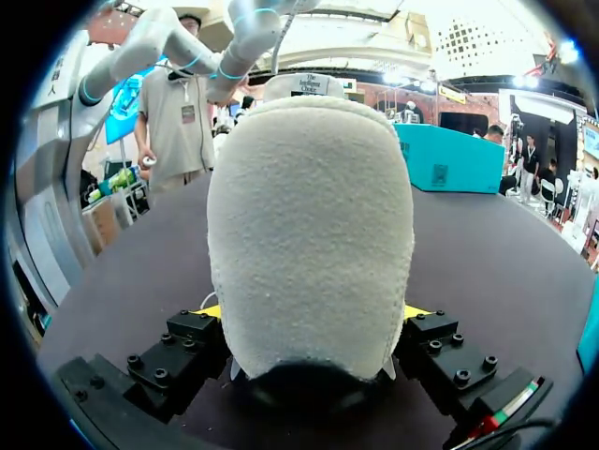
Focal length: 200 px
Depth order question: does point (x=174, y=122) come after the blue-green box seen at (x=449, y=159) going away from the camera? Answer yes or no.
yes
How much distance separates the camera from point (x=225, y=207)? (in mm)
Somewhere near 53 mm.
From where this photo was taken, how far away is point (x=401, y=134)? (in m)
0.410 m from the camera.
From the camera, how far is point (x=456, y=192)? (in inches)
That's 14.2 in.
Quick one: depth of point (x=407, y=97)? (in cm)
450.5 cm or so.
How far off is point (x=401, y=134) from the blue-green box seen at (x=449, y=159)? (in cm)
That's roughly 14.0 cm.
